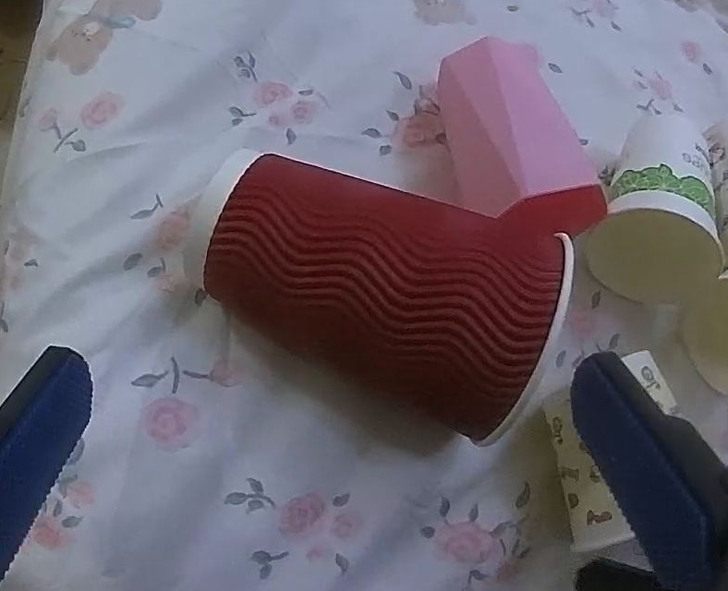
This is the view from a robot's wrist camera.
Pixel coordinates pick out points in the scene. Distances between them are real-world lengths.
> Can you estimate how far the point at column 503, row 172 is from the point at column 253, row 295? Reply in plain English.
The straight-line distance between the point at column 253, row 295 and the point at column 503, row 172 is 11.2 cm.
> Can you estimate how far the point at column 480, row 562 is from the point at column 339, row 510? Reply in plain English.
The straight-line distance between the point at column 339, row 510 and the point at column 480, row 562 is 6.7 cm.
> Can you estimate how far the point at column 119, row 322 is from the point at column 465, row 528? Reply in plain English.
The straight-line distance between the point at column 465, row 528 and the point at column 119, row 322 is 16.5 cm.
> So how far away from us is the point at column 480, row 562 in this picture? Reply in plain English.
The range from the camera to the point at column 480, row 562 is 22.3 cm.
